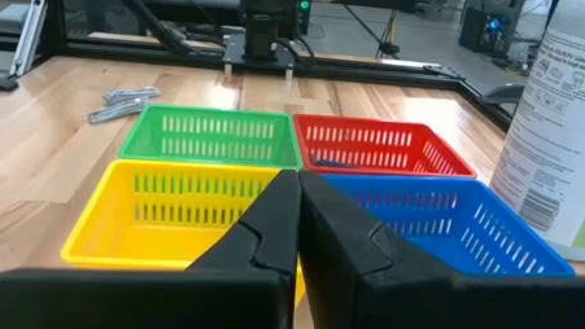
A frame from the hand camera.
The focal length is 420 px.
Question: In this photo, is the gripper on the left or the right side of the green tray near (179, 132)?
Answer: Right

Question: hey, in this photo is the yellow tray near (165, 206) on the left or right side of the blue tray near (446, 214)?
Answer: Left

Question: Can you tell me whether moving the gripper 10 inches forward would bring its fingertips beyond the blue tray near (446, 214)?
Answer: Yes

Question: The yellow tray near (165, 206) doesn't move. Which direction in the frame, up or down, does the green tray near (179, 132) have to travel to reach it?
Answer: Down

